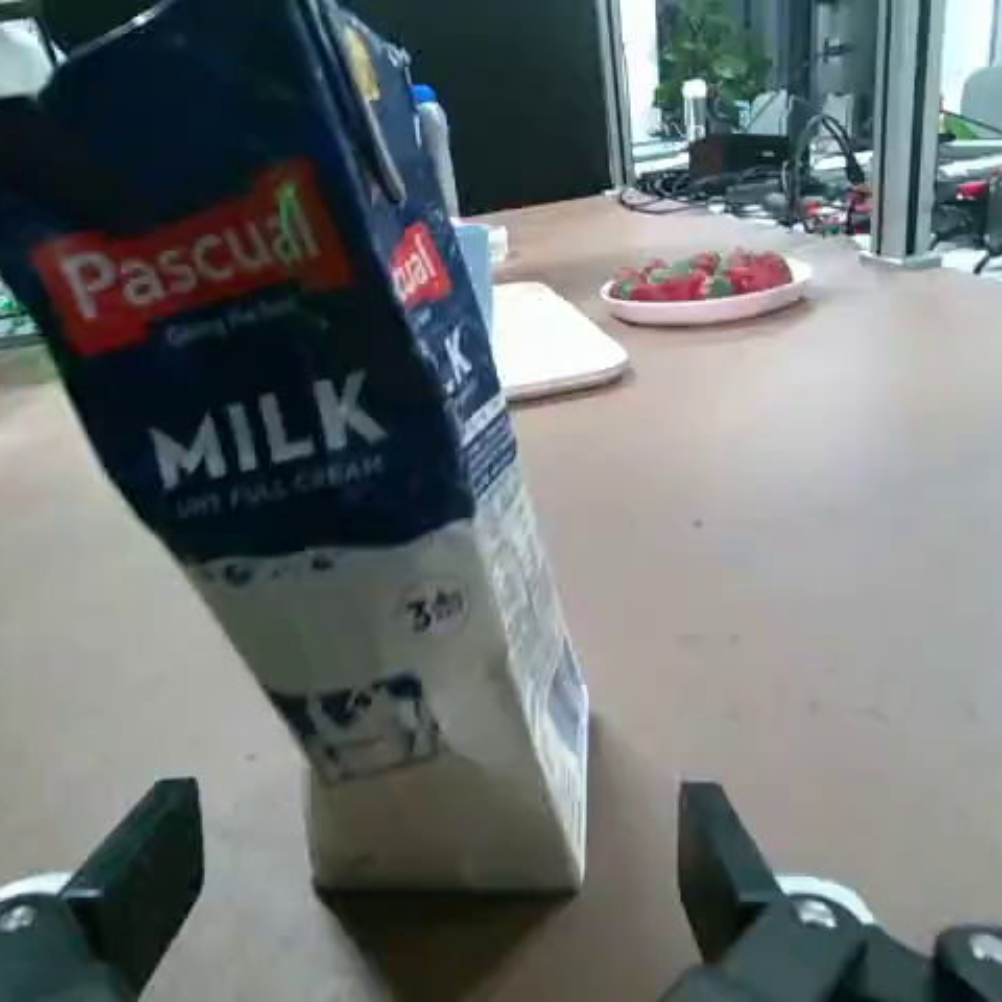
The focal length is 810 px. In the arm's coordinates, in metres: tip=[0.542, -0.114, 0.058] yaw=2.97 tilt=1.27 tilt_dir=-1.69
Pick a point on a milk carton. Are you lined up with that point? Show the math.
Milk carton: at (211, 213)
Where the gripper would land if lowered vertically: (491, 983)
Gap right in the picture ≈ -0.022 m
Gap up in the picture ≈ 0.022 m
Picture right, in the arm's axes = (cos(yaw), sin(yaw)) = (cos(2.97), sin(2.97)) = (-0.985, 0.171)
Picture up, in the arm's axes = (-sin(yaw), cos(yaw)) = (-0.171, -0.985)
Move = gap right × picture right + gap up × picture up = -0.022 × (-0.985, 0.171) + 0.022 × (-0.171, -0.985) = (0.018, -0.025) m
New position = tip + move = (0.542, -0.114) + (0.018, -0.025) = (0.560, -0.139) m
Distance to move = √(0.018² + (-0.025)²) = 0.031 m
Lined up (within 0.02 m)? 0.031 ≥ 0.02, so no
